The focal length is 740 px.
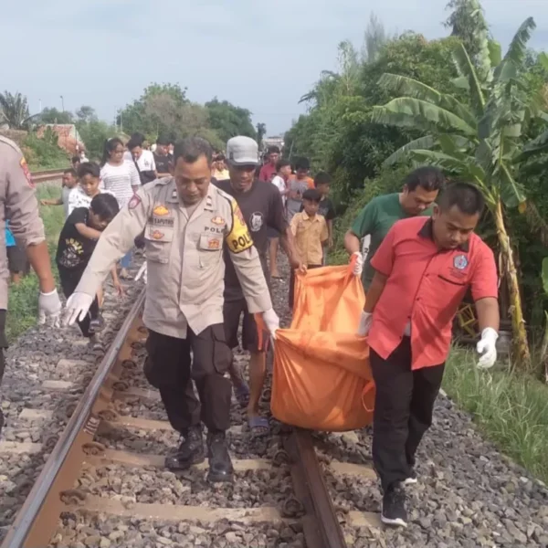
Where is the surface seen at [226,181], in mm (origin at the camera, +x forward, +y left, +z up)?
(5312, 338, 665)

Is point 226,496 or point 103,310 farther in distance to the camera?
point 103,310

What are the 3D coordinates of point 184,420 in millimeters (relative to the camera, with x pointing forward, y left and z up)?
(4422, 532, -876)

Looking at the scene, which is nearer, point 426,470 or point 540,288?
point 426,470

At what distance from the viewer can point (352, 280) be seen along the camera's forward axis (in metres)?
5.43

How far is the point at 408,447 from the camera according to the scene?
162 inches

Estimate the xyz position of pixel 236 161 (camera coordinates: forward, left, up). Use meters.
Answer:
(4.87, 0.25, 0.74)

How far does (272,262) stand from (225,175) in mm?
4038

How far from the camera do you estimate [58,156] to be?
135 ft

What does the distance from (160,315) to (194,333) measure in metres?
0.22

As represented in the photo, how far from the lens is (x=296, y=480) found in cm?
417

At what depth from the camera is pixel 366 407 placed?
4457mm

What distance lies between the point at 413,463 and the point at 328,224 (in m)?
5.12

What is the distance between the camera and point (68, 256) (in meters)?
6.73

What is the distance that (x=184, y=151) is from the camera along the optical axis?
12.6ft

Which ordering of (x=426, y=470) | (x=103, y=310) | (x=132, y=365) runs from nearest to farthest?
(x=426, y=470) → (x=132, y=365) → (x=103, y=310)

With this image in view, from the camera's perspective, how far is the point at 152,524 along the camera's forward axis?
3.70 m

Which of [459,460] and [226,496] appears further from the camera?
[459,460]

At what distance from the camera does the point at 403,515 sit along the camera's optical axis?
12.4ft

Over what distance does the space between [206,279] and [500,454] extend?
252 cm

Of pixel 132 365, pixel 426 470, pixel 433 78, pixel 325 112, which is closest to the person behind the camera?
pixel 426 470

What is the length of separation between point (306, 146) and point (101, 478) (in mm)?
30823

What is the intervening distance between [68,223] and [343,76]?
22.2m
